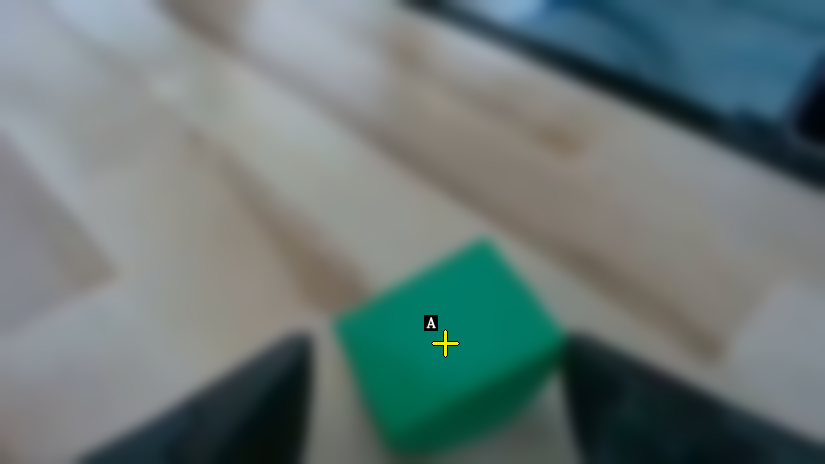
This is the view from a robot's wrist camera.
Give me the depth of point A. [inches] Roughly 4.1 in.
